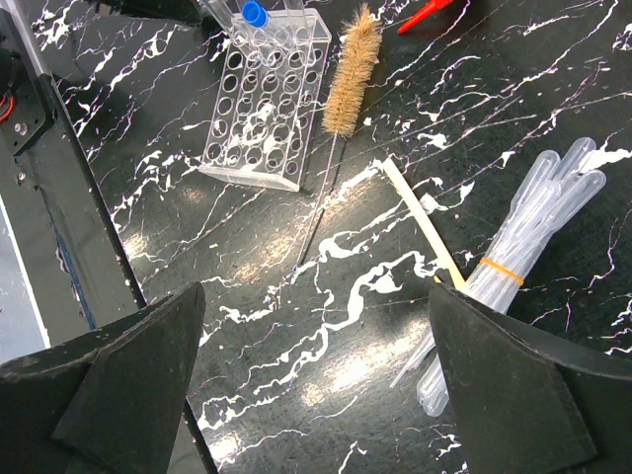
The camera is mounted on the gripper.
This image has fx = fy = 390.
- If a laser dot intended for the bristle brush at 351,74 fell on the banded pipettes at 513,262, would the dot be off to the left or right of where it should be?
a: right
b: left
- a
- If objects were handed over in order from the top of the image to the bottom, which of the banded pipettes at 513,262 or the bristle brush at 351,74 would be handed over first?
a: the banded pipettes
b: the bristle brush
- b
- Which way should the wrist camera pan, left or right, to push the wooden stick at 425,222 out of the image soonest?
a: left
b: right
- a
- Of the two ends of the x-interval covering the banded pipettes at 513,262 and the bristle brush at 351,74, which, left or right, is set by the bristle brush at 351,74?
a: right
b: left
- b
